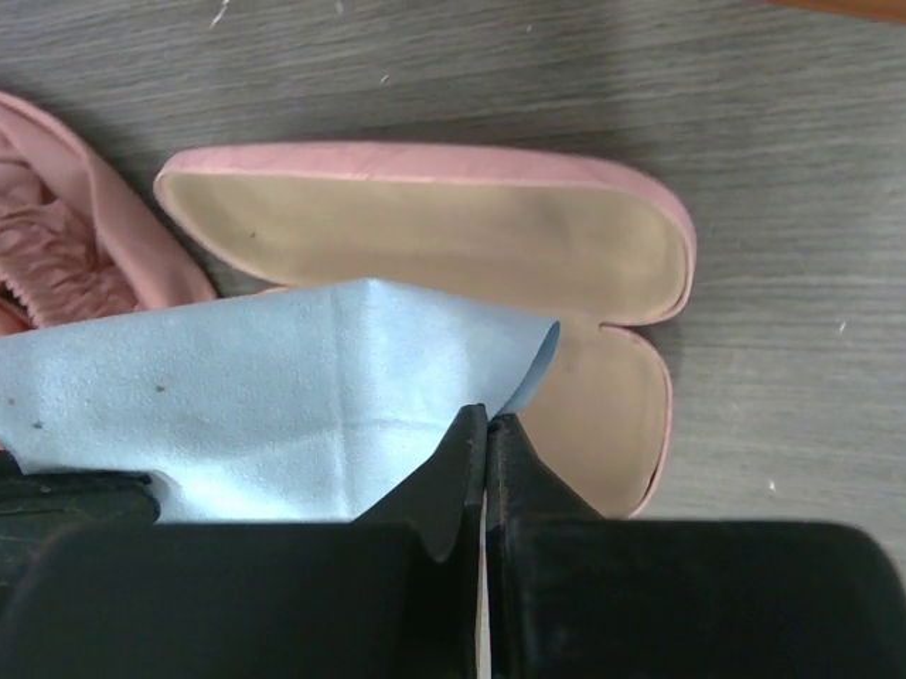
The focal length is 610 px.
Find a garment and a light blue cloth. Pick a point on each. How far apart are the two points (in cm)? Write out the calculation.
Garment: at (38, 251), depth ≈ 21.6 cm
Light blue cloth: at (276, 399), depth ≈ 14.8 cm
Gap in the image plane ≈ 12.0 cm
Depth gap = 21.6 - 14.8 = 6.8 cm
Total distance = sqrt(gap in the image plane^2 + depth gap^2) = sqrt(12.0^2 + 6.8^2) = 13.8 cm
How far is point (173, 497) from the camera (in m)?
0.14
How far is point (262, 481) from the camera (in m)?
0.15
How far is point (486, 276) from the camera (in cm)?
19.7
